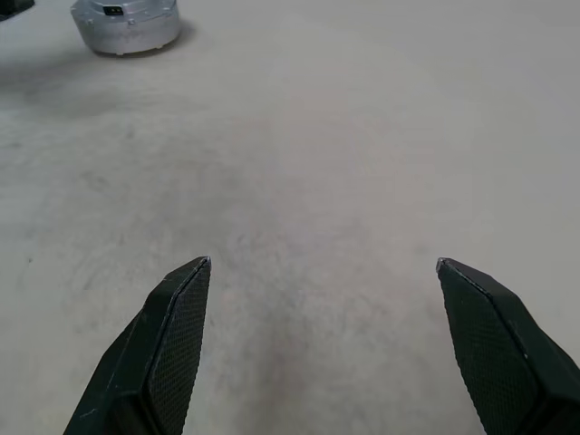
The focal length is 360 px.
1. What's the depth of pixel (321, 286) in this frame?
About 16.2 cm from the camera.
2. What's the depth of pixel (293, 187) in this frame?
About 20.7 cm from the camera.
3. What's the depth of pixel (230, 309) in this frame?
About 15.4 cm from the camera.
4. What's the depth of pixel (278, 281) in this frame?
About 16.4 cm from the camera.
